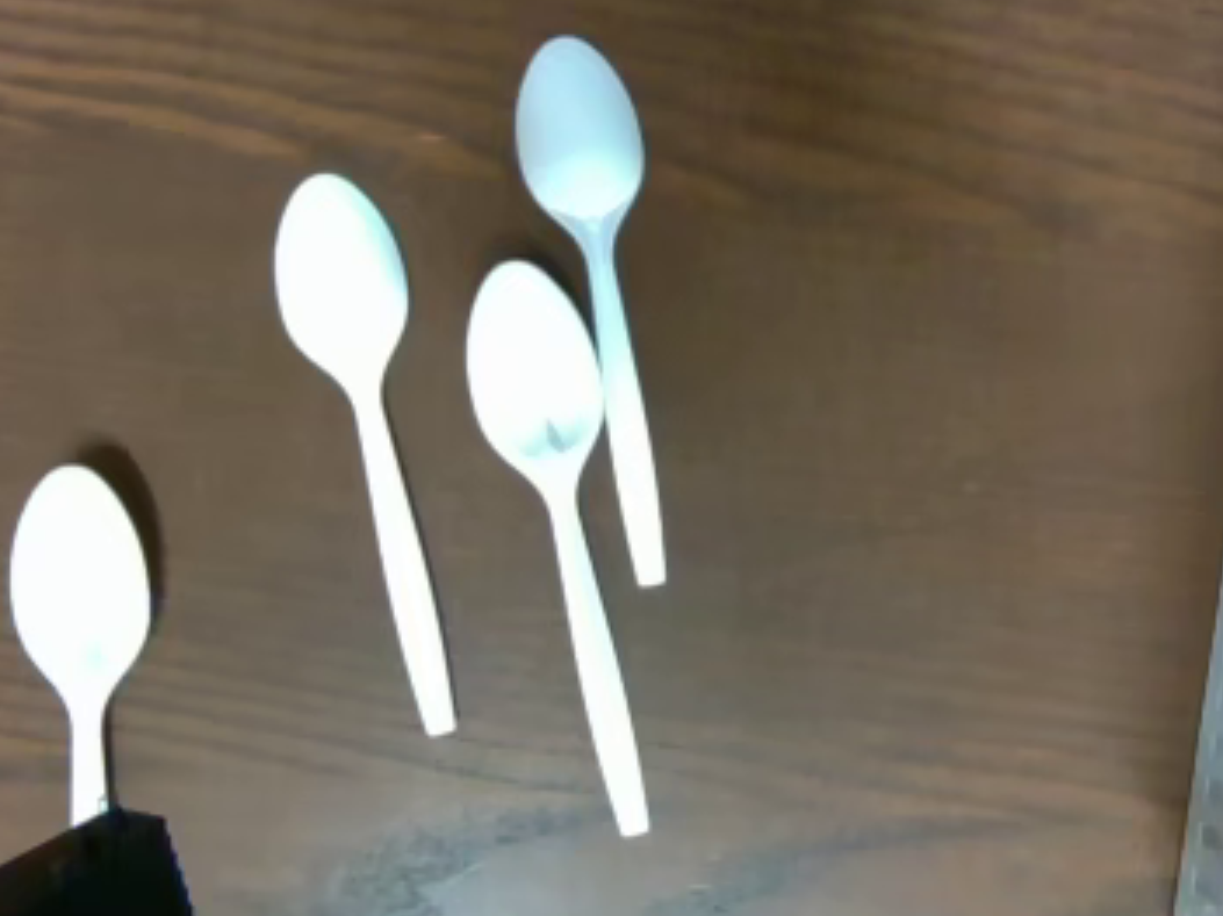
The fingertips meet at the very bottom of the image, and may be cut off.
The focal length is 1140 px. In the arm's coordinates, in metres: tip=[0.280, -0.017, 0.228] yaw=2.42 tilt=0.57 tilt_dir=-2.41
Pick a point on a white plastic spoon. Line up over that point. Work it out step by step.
White plastic spoon: pixel (78, 555)
Going straight down, the gripper lands at: (625, 675)
Offset right in the picture ~ -0.157 m
Offset up in the picture ~ 0.033 m
Picture right, in the arm's axes = (cos(yaw), sin(yaw)) = (cos(2.42), sin(2.42)) = (-0.751, 0.661)
Picture up, in the arm's axes = (-sin(yaw), cos(yaw)) = (-0.661, -0.751)
Move = offset right * picture right + offset up * picture up = -0.157 * (-0.751, 0.661) + 0.033 * (-0.661, -0.751) = (0.096, -0.129) m
Goal = tip + move = (0.280, -0.017) + (0.096, -0.129) = (0.376, -0.146) m
Distance to move = sqrt(0.096**2 + (-0.129)**2) = 0.161 m
Lined up before the move (within 0.02 m)? 0.161 >= 0.02, so no
